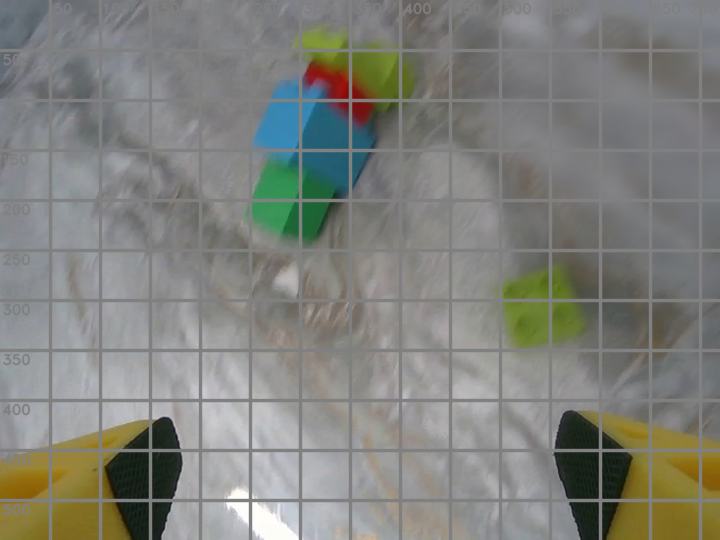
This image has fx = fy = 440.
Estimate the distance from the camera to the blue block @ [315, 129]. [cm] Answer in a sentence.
I'd say 23.5 cm.

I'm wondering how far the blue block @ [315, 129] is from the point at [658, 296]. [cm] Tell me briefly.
Straight line: 18.7 cm.

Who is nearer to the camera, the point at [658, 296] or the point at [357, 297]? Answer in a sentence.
It looks like the point at [658, 296] is nearer.

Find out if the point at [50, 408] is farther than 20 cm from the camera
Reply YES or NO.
YES.

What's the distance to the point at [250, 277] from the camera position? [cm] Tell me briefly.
29.4 cm from the camera.

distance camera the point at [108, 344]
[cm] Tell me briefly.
About 32.4 cm from the camera.

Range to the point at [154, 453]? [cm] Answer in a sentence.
I'd estimate 8.4 cm.

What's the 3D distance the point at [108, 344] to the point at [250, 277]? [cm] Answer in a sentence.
They're about 12.8 cm apart.

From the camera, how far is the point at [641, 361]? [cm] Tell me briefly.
Somewhere near 19.6 cm.

